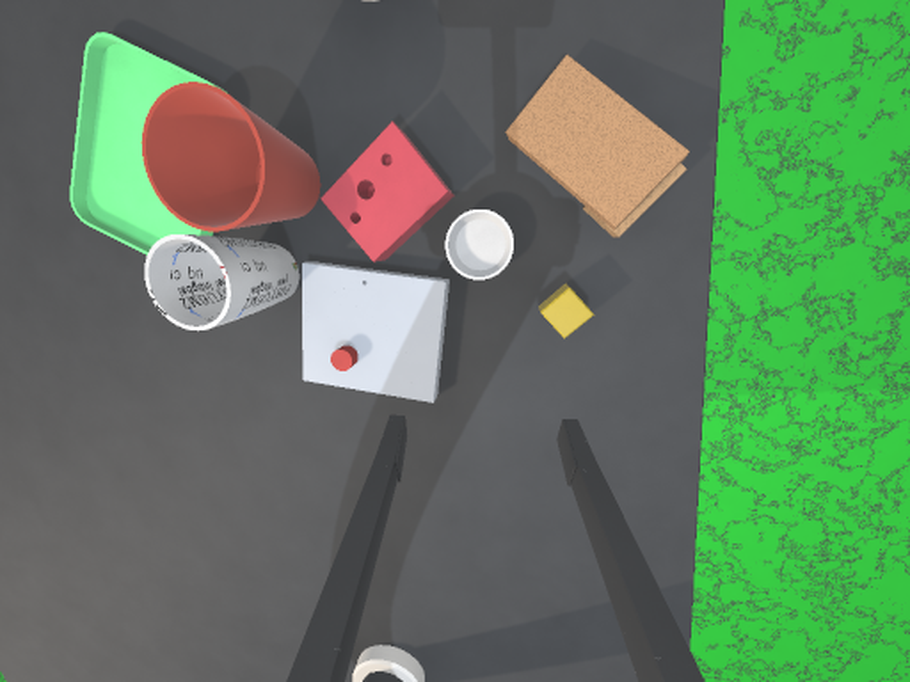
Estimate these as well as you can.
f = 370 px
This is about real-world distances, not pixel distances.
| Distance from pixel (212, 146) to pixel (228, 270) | 0.108 metres |
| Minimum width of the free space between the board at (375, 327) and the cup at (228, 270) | 0.011 metres |
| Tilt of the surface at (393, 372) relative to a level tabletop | 0° |
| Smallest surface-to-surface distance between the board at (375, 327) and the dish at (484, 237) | 0.012 metres |
